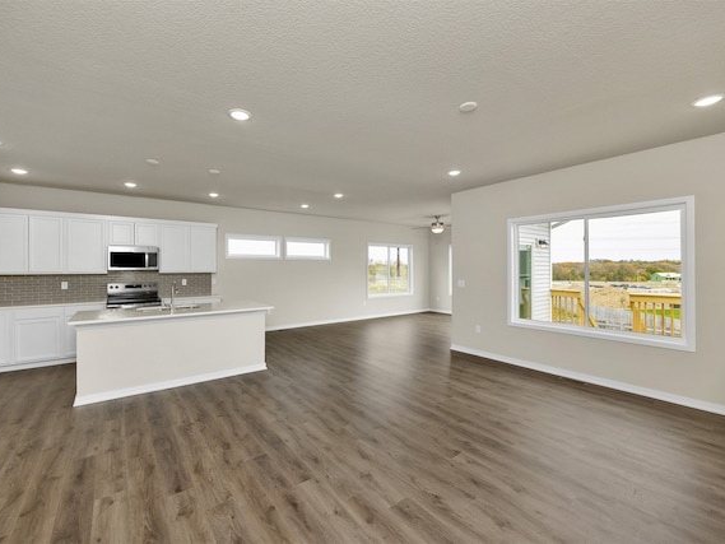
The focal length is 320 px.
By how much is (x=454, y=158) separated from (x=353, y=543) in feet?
11.9

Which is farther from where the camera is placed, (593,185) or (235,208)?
(235,208)

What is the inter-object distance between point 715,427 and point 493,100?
3457mm

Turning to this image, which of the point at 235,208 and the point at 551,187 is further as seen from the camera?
the point at 235,208

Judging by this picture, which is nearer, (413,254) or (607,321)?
(607,321)

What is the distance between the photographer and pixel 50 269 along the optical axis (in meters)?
4.48

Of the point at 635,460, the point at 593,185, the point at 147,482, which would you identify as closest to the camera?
the point at 147,482

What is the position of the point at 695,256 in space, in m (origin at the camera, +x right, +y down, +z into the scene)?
(3.35, -0.15, 3.41)

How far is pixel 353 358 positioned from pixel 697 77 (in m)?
4.49

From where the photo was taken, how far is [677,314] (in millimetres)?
3655

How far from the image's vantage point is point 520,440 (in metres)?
2.71

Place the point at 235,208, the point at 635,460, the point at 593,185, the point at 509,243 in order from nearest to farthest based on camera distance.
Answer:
1. the point at 635,460
2. the point at 593,185
3. the point at 509,243
4. the point at 235,208

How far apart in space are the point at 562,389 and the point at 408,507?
2837 millimetres

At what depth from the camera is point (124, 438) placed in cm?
256

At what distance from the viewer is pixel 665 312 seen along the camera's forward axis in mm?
3726

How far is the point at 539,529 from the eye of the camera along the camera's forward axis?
1780mm

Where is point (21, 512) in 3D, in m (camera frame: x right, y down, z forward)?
(-1.98, 1.39, 1.75)

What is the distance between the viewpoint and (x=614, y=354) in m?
3.91

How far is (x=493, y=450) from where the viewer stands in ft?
8.35

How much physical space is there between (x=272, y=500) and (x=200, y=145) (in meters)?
3.25

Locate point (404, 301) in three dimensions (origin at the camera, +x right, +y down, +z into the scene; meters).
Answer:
(1.23, 0.88, 9.71)

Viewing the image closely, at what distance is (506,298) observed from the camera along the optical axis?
4858 millimetres

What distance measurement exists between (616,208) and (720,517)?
3.03 metres
